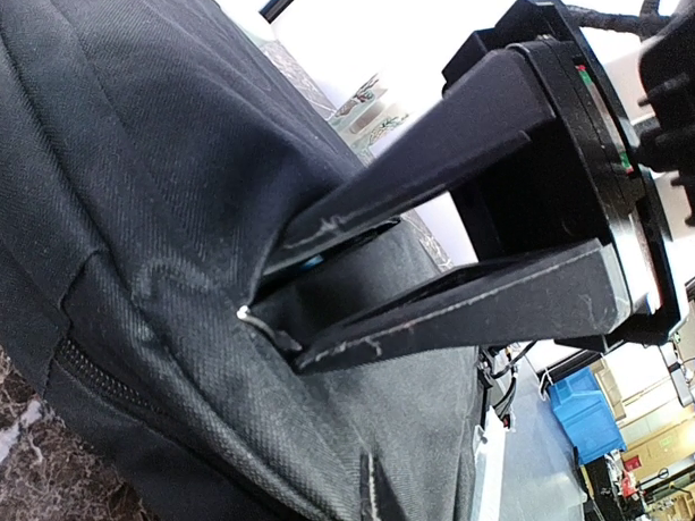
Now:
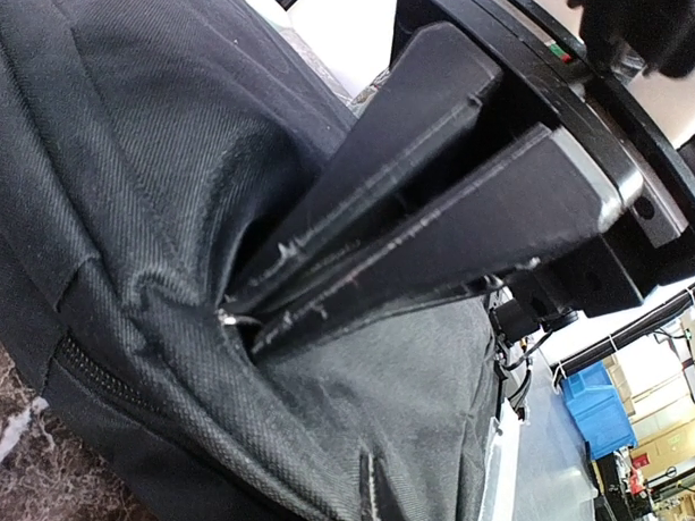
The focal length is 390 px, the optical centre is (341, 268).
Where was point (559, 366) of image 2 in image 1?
[545, 372]
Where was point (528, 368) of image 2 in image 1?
[514, 376]
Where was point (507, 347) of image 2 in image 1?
[492, 356]
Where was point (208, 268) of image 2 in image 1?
moved
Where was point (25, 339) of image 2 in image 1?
on the gripper
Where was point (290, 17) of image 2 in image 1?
[274, 30]
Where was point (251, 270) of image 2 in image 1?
moved
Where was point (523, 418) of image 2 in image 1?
[508, 425]
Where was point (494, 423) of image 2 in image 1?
[479, 432]
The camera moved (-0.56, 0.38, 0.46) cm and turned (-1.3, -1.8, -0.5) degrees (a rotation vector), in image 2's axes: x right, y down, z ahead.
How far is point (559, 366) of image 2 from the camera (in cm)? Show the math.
Same point in image 1: (545, 372)
Lens distortion: too large to triangulate
Depth by eye: about 73.8 cm
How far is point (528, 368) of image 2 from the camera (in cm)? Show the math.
Same point in image 1: (514, 376)
Lens distortion: too large to triangulate
Depth by eye: about 54.0 cm
